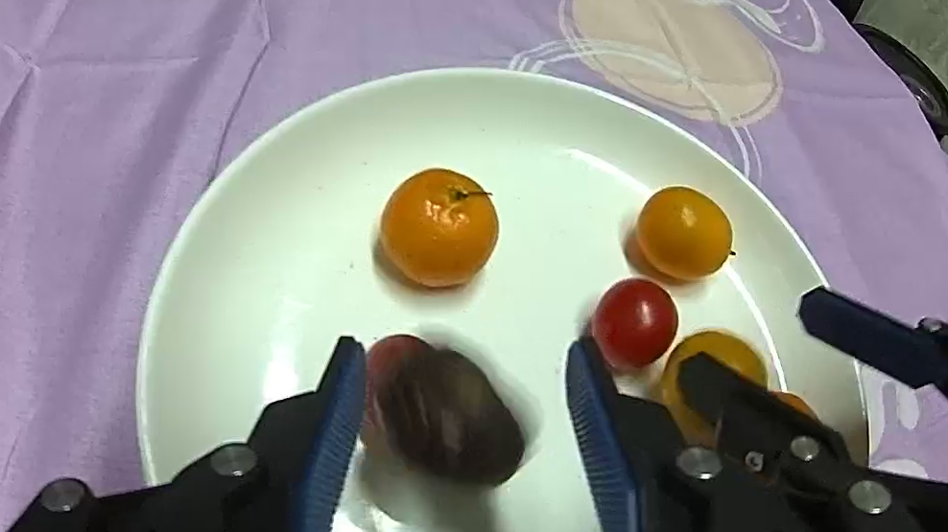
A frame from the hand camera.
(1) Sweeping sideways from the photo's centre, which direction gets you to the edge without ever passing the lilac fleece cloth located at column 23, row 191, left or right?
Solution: Right.
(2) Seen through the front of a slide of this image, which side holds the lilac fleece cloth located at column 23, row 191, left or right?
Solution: Left.
